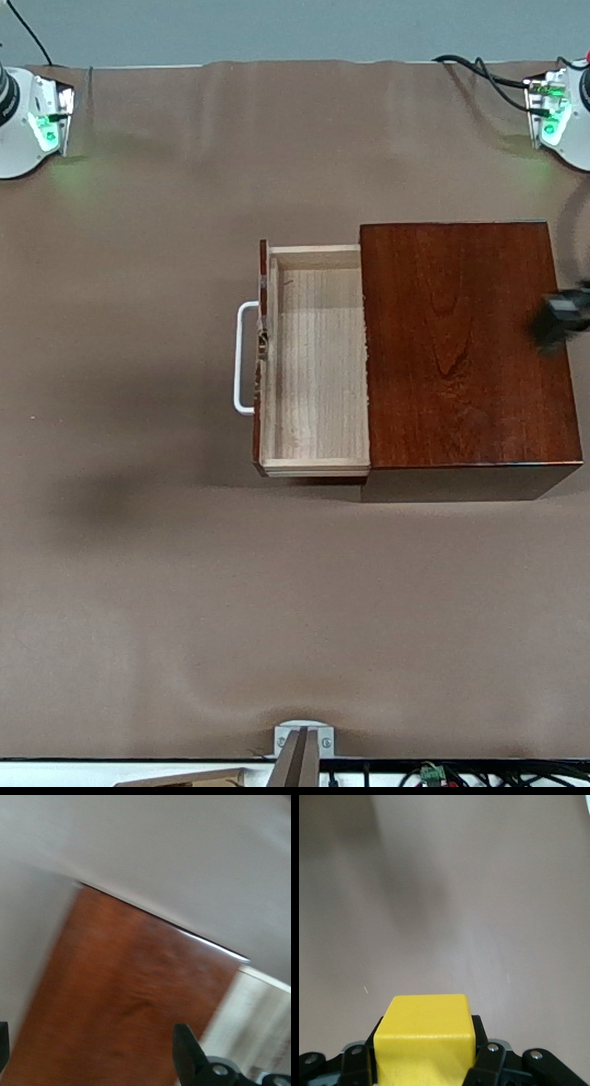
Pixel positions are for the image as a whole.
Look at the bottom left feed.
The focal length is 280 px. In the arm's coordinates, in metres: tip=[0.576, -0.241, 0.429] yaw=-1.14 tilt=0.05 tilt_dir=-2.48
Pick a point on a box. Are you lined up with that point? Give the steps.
Box: pixel (127, 994)
Spot straight below the gripper: (98, 953)
Offset right in the picture ≈ 0.040 m
Offset up in the picture ≈ -0.060 m
Picture right, in the arm's axes = (cos(yaw), sin(yaw)) = (cos(-1.14), sin(-1.14)) = (0.418, -0.909)
Picture up, in the arm's axes = (-sin(yaw), cos(yaw)) = (0.909, 0.418)
Move = offset right × picture right + offset up × picture up = 0.040 × (0.418, -0.909) + (-0.060) × (0.909, 0.418) = (-0.038, -0.061) m
New position = tip + move = (0.576, -0.241) + (-0.038, -0.061) = (0.538, -0.302) m
Length of the move = √((-0.038)² + (-0.061)²) = 0.072 m
Lined up (within 0.02 m)? 0.072 ≥ 0.02, so no
